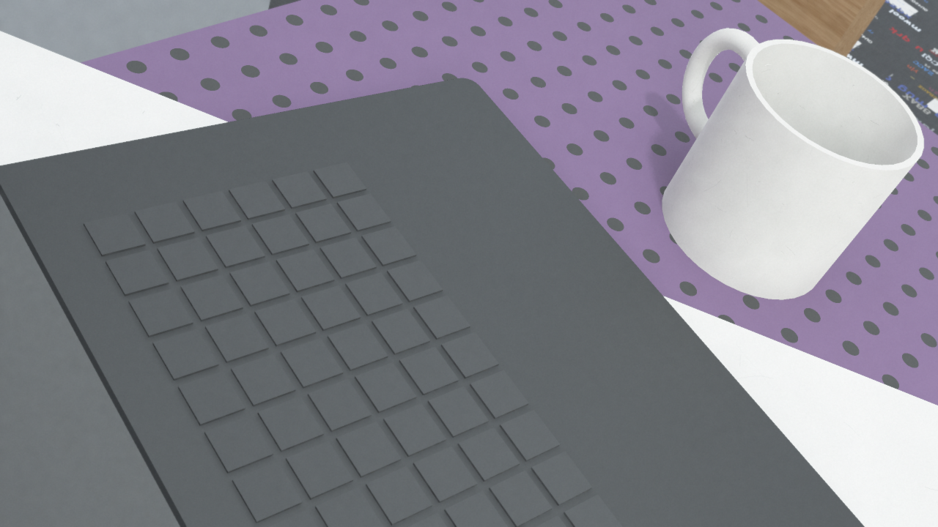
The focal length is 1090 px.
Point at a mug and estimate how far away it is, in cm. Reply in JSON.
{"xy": [776, 178], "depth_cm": 45.5}
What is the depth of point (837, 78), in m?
0.50
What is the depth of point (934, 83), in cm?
248.5
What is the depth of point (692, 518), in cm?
38.4
